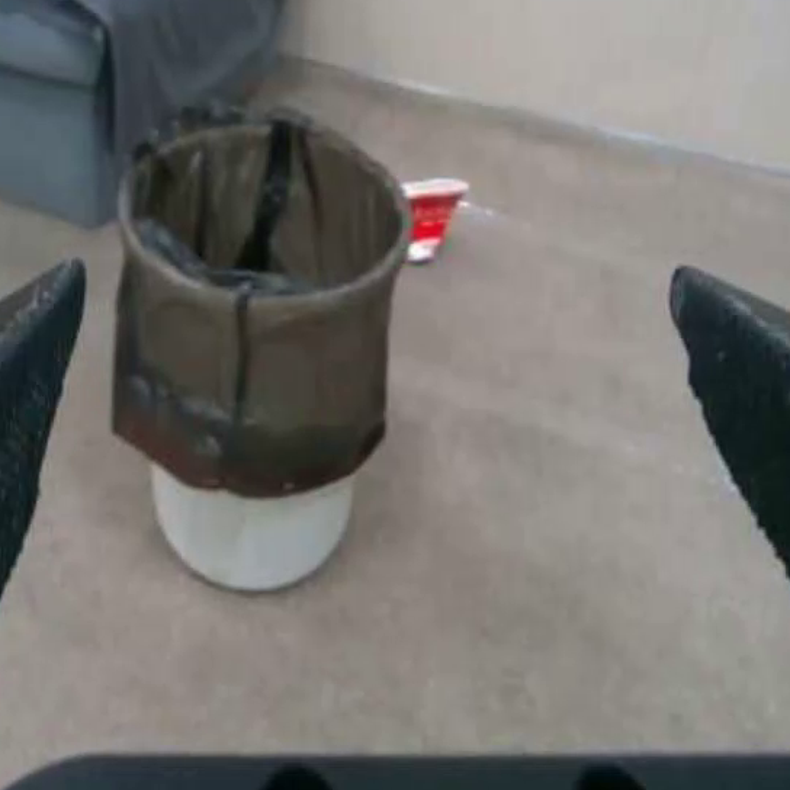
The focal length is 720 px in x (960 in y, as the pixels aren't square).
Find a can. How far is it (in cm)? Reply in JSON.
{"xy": [253, 340], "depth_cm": 49.2}
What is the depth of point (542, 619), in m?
0.630
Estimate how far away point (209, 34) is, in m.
1.141
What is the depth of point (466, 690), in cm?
57.3
